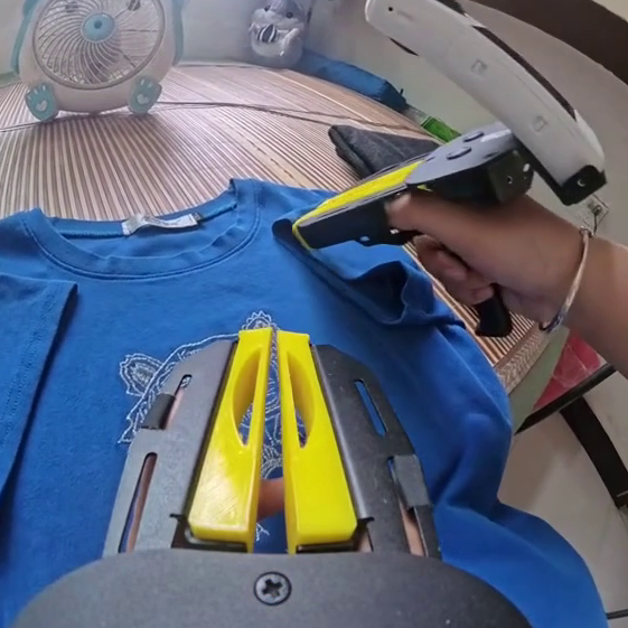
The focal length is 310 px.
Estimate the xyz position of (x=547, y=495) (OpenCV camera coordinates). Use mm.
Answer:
(906, 640, 872)

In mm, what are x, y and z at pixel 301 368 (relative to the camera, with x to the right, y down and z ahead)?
(-4, 19, 106)

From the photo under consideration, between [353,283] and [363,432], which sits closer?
[363,432]

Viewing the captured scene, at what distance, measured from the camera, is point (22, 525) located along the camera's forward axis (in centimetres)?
9.4

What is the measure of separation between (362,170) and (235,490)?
18.21 inches

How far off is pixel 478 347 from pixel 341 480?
0.260 m

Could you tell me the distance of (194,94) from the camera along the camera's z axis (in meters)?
0.621

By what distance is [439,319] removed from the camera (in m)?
0.281

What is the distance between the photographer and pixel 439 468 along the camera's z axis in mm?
206

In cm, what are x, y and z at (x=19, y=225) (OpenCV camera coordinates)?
(-25.5, -8.8, 19.6)

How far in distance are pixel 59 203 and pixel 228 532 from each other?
0.356 m

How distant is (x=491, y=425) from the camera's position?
225mm

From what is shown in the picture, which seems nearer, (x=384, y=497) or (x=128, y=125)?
(x=384, y=497)

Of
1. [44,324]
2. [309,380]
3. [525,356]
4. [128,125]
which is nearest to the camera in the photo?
[309,380]

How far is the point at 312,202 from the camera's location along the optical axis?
371 millimetres

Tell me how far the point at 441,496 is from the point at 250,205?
32.4 centimetres

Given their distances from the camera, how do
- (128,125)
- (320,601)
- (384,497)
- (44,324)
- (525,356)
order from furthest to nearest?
(128,125) → (525,356) → (44,324) → (384,497) → (320,601)

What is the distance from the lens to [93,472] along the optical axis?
0.431 ft

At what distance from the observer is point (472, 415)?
23.4 centimetres

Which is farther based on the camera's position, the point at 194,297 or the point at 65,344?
the point at 194,297

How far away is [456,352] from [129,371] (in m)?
0.263

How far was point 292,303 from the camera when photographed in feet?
0.858

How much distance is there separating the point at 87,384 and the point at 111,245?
0.436 feet
